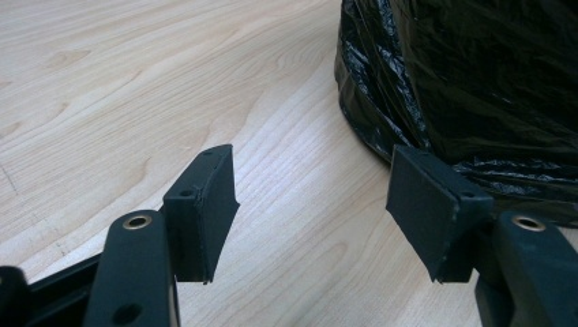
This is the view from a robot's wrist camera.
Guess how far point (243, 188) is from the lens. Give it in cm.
Approximately 19.1 cm
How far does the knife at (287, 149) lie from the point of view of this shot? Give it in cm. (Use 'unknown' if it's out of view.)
unknown
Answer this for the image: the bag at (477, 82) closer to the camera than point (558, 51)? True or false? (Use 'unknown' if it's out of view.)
False
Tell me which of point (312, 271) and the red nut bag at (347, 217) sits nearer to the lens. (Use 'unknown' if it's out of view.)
unknown
